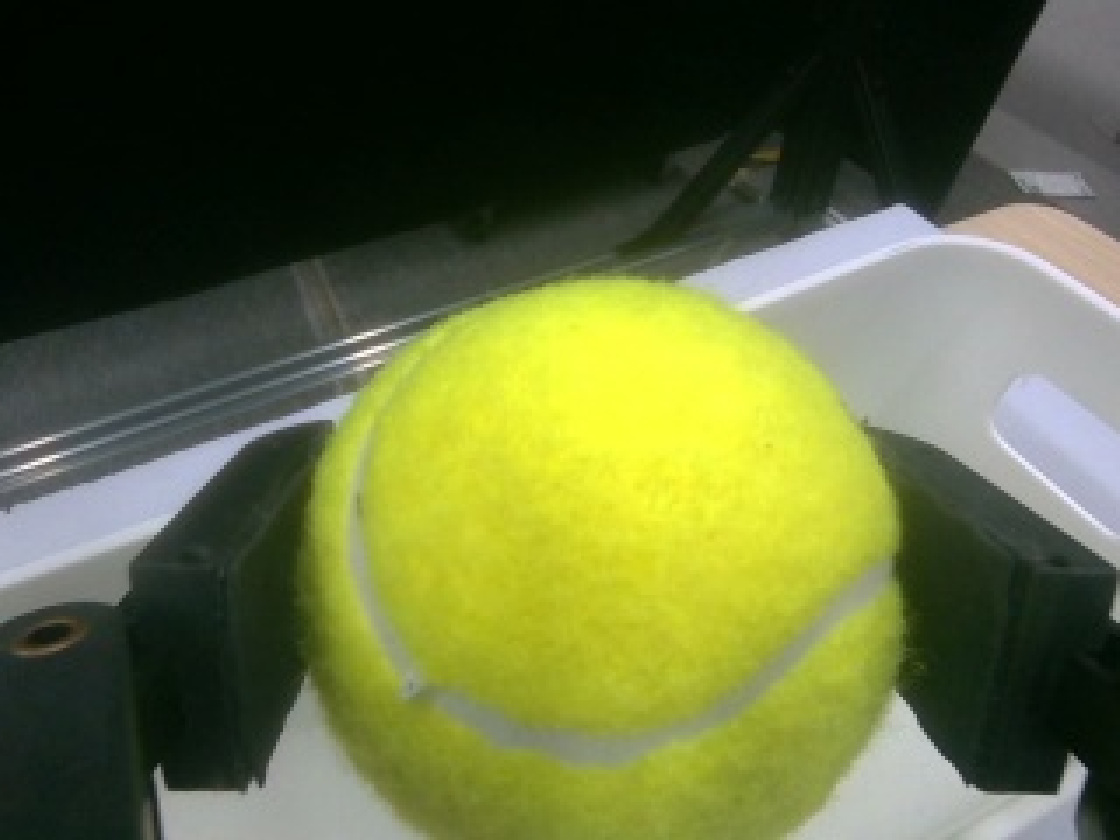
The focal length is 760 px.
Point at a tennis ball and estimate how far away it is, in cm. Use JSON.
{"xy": [603, 621], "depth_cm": 6.8}
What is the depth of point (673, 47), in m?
1.150
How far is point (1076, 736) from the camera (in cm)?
6.9
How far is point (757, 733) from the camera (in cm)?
7.1
